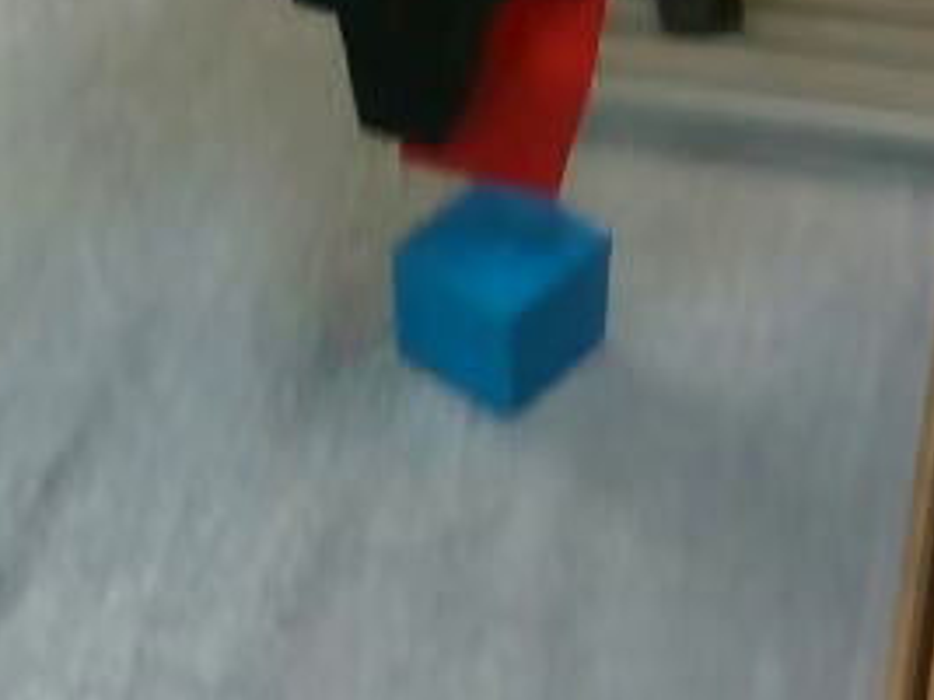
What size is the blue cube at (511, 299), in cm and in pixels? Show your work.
Actual size ≈ 5.4 cm
Opposite edges: (409, 238), (592, 348)
Size in pixels = √((592 - 409)² + (348 - 238)²) = 214 px
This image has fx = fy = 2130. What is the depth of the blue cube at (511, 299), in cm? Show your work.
Depth = focal length × actual size / size in pixels = 2130 × 5.4 / 214 = 53.7 cm
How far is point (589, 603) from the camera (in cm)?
48.7
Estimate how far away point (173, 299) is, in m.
0.555
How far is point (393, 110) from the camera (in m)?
0.470
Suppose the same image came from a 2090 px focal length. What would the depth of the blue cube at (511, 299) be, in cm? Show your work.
Depth = focal length × actual size / size in pixels = 2090 × 5.4 / 214 = 52.7 cm
